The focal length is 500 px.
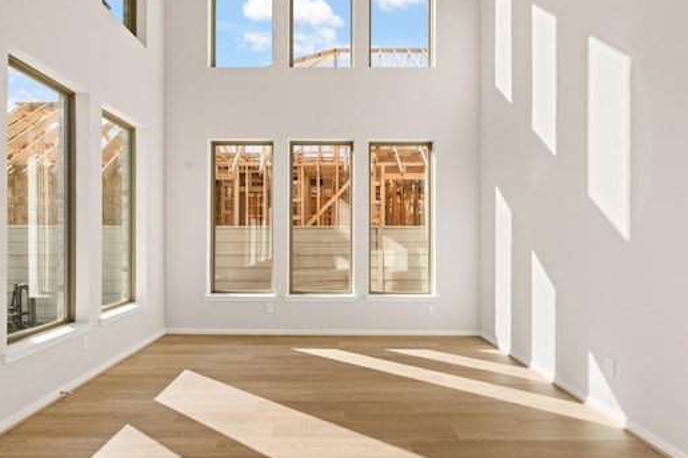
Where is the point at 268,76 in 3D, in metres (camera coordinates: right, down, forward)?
(-0.88, -1.78, 5.82)

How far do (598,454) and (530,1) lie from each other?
361cm

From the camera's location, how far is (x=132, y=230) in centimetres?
505

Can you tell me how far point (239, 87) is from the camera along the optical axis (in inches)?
229

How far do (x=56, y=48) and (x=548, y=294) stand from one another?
4.10 meters

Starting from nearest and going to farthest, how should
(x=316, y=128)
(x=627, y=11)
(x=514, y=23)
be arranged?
1. (x=627, y=11)
2. (x=514, y=23)
3. (x=316, y=128)

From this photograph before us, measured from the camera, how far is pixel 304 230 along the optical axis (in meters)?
5.99

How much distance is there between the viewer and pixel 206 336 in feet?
18.4

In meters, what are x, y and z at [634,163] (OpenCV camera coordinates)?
(1.67, -0.38, 2.97)

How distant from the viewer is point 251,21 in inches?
236

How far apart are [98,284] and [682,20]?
4.26 meters

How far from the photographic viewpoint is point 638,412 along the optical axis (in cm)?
293

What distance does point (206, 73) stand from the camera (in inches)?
228

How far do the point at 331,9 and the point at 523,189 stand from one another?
326 cm

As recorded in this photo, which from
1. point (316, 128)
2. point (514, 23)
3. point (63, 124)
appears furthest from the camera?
point (316, 128)

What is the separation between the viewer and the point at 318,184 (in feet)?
19.7

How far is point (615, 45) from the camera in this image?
317 cm

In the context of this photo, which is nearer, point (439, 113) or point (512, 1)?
point (512, 1)

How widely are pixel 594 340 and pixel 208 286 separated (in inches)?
160

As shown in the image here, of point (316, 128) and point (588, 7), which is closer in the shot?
point (588, 7)

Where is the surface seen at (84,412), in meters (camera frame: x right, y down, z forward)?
(-1.68, 1.18, 3.14)

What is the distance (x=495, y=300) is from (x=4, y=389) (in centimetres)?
434

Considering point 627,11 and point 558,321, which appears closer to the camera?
point 627,11
